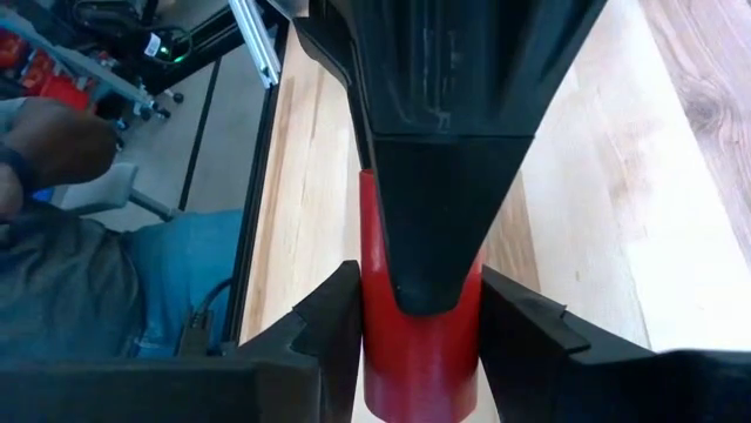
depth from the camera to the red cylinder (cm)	8
